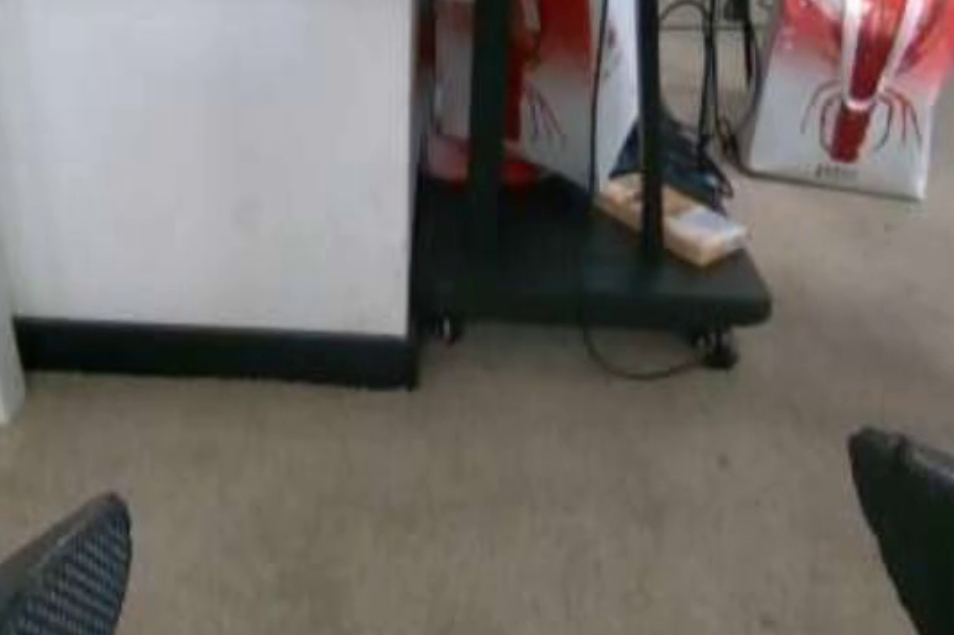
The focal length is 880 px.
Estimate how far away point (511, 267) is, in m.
1.038
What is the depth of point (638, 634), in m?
0.744
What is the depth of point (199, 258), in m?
0.933
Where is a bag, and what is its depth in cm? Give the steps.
Pixel: (874, 15)
Edges: (771, 34), (949, 72)
Apparent size = sqrt((949 - 771)**2 + (72 - 34)**2) = 182 px
Physical size ~ 27.3 cm
Distance = focal length * physical size / apparent size = 880 * 27.3 / 182 = 132.0 cm
